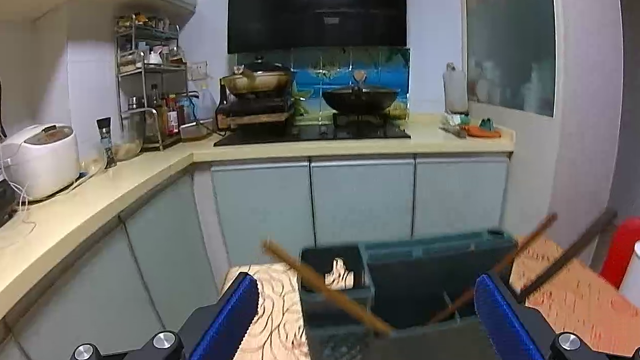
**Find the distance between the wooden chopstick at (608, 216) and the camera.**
218 millimeters

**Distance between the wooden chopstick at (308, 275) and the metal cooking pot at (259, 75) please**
1109 millimeters

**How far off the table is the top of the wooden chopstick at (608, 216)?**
211 millimeters

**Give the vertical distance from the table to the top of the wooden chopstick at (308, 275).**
224 millimeters

